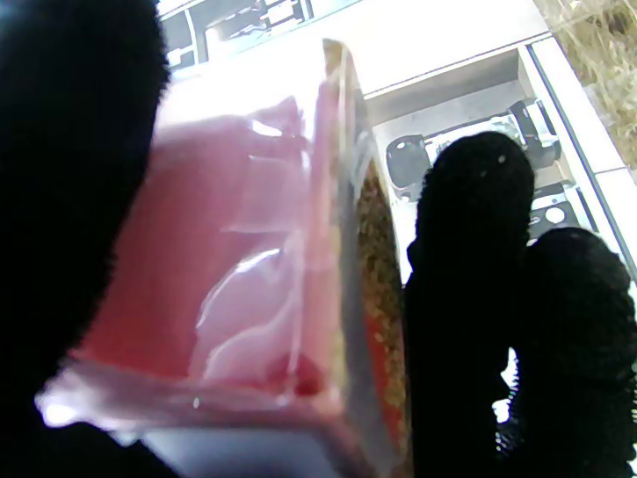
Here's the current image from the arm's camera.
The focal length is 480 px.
In the depth comparison of the pink container at 229,276 and pixel 634,163, the closer one is the pink container at 229,276.
The real-world distance between the pink container at 229,276 and pixel 344,446 is approximately 3.1cm.
Comparing pixel 344,446 and pixel 311,12, the more distant object is pixel 311,12.
Pixel 558,129 sits deeper in the scene than pixel 256,430, by 65.4cm.
The depth of pixel 544,49 is 77.0cm.
